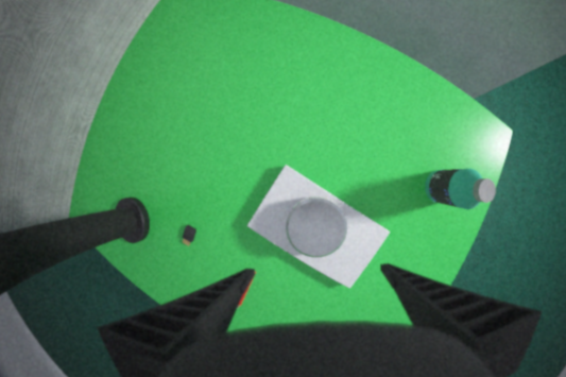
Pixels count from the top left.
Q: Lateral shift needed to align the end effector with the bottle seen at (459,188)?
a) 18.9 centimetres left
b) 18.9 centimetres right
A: b) 18.9 centimetres right
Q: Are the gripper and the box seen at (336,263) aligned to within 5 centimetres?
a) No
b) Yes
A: a) No
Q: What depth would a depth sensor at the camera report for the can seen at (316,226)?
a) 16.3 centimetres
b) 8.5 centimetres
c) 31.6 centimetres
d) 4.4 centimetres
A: c) 31.6 centimetres
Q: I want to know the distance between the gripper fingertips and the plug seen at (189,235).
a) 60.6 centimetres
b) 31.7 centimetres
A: b) 31.7 centimetres
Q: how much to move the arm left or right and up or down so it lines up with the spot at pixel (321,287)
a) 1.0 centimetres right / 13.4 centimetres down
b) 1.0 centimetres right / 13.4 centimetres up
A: a) 1.0 centimetres right / 13.4 centimetres down
